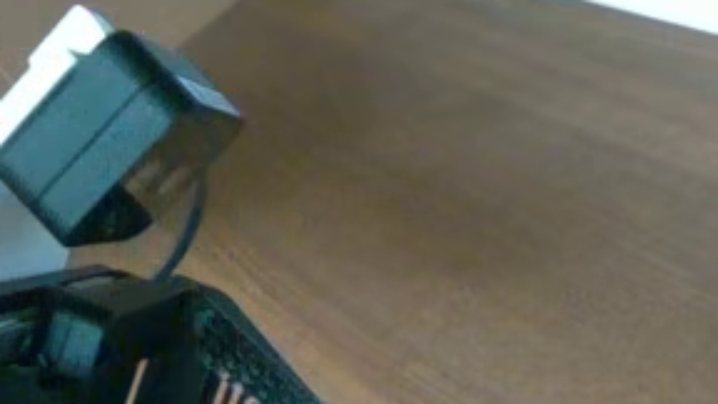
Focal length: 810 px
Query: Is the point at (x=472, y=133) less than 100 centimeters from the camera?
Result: Yep
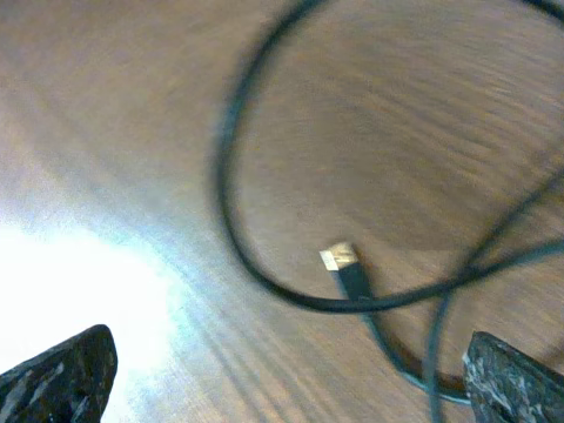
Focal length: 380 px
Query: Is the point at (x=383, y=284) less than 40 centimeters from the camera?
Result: Yep
